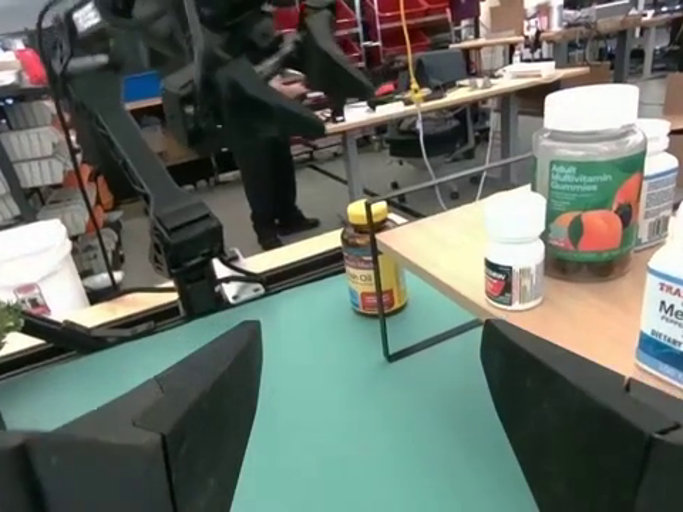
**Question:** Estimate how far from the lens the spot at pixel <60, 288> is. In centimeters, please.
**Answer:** Depth: 197.5 cm.

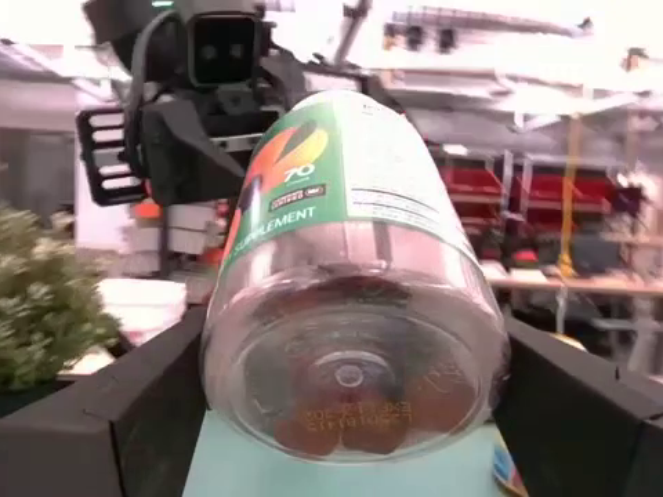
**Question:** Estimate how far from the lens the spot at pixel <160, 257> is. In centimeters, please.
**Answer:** Depth: 233.6 cm.

